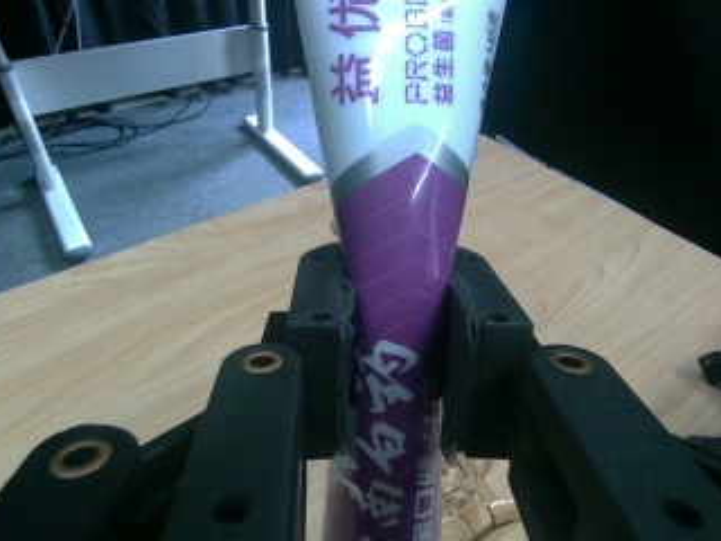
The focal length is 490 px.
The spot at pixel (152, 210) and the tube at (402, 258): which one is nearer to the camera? tube at (402, 258)
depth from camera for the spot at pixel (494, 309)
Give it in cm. 8.1
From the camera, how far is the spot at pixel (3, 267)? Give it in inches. 49.7
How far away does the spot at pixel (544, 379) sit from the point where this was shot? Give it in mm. 70
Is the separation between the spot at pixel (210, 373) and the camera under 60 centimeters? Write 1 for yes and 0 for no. 1
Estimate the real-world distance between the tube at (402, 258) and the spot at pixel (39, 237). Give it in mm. 1571
